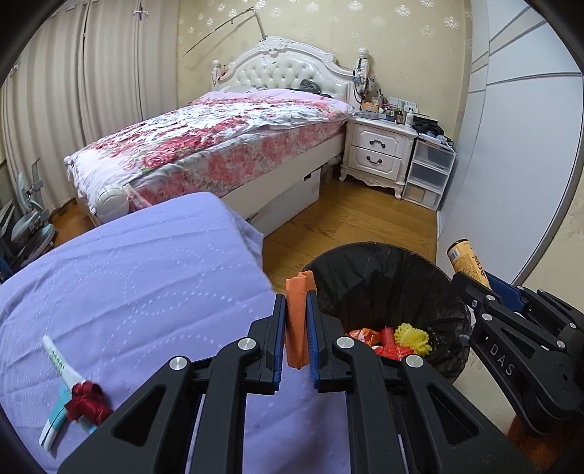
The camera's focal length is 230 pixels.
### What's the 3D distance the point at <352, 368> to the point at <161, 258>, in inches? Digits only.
9.3

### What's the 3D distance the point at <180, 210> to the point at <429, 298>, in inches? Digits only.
17.0

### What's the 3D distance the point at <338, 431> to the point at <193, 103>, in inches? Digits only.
103.2

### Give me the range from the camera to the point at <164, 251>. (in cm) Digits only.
23.4

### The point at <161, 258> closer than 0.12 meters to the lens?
no

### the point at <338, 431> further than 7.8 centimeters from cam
yes

